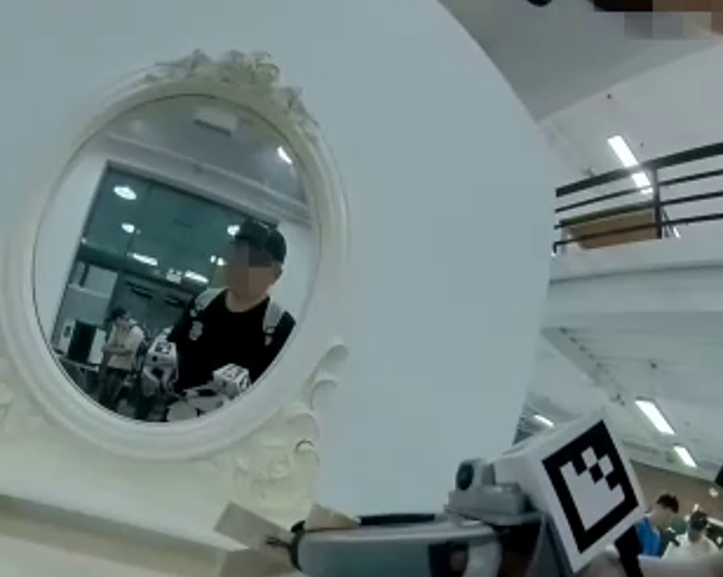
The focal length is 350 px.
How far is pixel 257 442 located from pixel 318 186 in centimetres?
44.4

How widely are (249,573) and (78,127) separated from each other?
0.635 m

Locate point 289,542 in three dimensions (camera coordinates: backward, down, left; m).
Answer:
(-0.157, 0.134, 0.029)

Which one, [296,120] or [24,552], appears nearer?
[24,552]

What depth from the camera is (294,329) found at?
1.975 ft

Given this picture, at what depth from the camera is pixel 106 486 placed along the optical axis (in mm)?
341

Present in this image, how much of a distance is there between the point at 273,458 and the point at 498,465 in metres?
0.412

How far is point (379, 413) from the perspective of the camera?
25.74 inches

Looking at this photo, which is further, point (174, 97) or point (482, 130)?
point (482, 130)

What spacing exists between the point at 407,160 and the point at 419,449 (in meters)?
0.577

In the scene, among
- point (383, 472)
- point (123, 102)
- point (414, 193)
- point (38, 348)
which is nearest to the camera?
point (38, 348)

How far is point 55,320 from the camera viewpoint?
40.3 centimetres

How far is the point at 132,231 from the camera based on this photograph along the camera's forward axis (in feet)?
1.641

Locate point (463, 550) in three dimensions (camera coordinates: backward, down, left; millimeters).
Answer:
(-153, 121, -61)

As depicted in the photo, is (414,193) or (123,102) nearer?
(123,102)

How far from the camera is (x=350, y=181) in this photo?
0.684 meters

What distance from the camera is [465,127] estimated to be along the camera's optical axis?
3.055 ft

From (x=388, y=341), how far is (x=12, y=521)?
2.285 ft

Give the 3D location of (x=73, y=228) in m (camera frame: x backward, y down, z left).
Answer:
(-0.447, -0.127, 0.420)

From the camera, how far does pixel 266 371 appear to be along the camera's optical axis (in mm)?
557

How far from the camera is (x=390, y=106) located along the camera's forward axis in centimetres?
78.9

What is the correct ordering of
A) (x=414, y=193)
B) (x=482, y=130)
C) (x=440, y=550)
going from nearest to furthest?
(x=440, y=550), (x=414, y=193), (x=482, y=130)

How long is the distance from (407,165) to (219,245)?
0.416 meters
